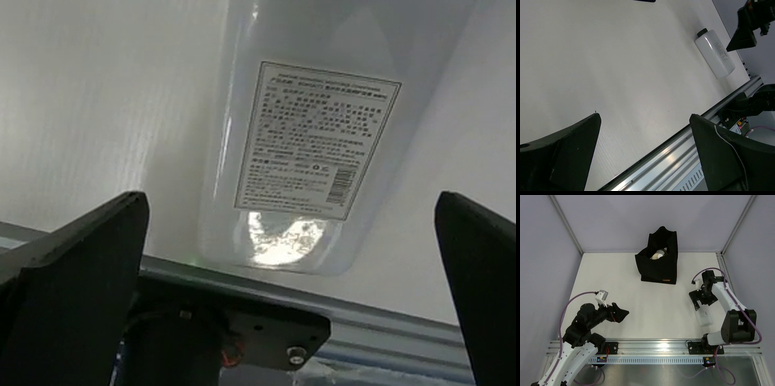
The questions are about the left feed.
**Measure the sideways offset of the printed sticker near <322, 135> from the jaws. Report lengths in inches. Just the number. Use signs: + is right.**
0.5

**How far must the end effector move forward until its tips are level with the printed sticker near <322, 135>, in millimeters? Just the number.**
38

